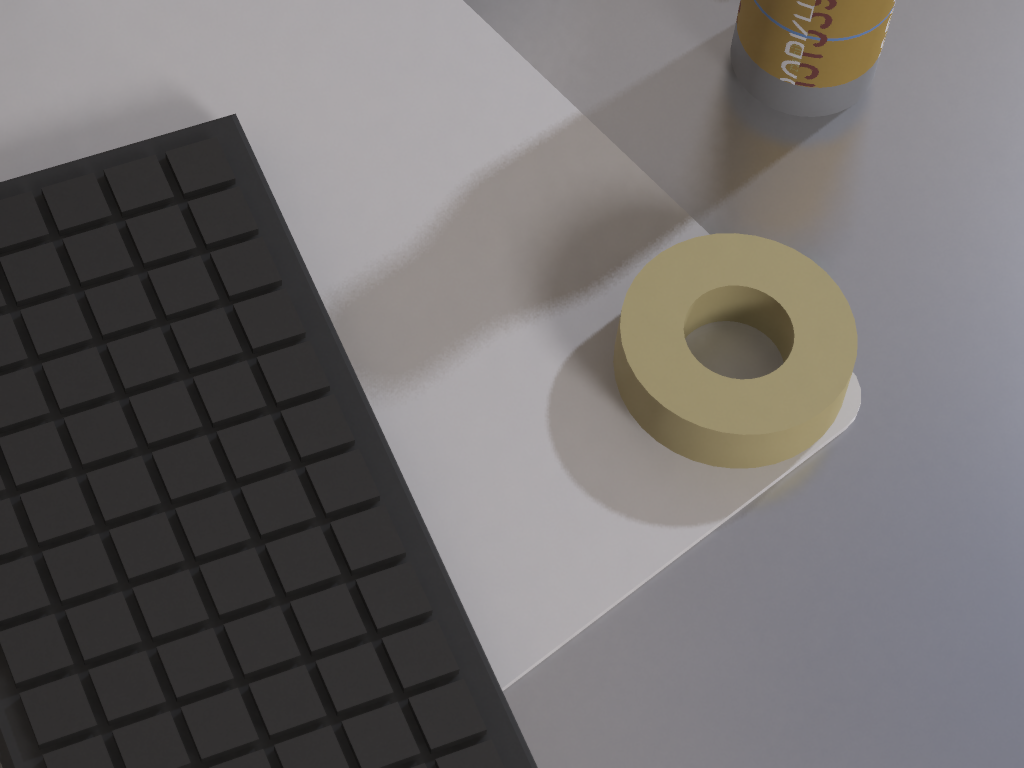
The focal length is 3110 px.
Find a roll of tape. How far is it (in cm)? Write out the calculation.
Location: (712, 400)
Opposite edges: (620, 319), (848, 382)
Size in pixels = sqrt((848 - 620)^2 + (382 - 319)^2) = 237 px
True size ≈ 6.7 cm
Distance from the camera = focal length * true size / size in pixels = 3110 * 6.7 / 237 = 87.9 cm
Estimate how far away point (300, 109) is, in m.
0.944
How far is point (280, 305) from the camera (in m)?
0.886
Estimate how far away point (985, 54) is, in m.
0.978
